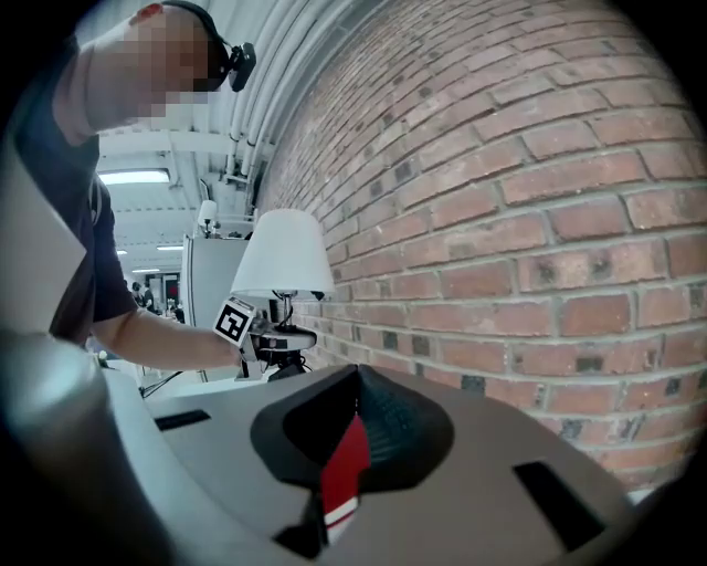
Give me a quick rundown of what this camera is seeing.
A person in a dark shirt with a head-mounted device stands on the left, reaching toward a table lamp with a white shade next to a brick wall. A black-and-white square marker sits near their hand, and gripper parts fill the bottom of the view. Behind them is an indoor space with white ceiling pipes and strip lights.

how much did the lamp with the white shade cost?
Can't tell from the photo.

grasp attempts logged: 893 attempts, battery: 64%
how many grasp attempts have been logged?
893 grasp attempts have been logged.

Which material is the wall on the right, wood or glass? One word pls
Brick

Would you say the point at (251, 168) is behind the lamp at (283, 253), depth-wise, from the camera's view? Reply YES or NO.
YES

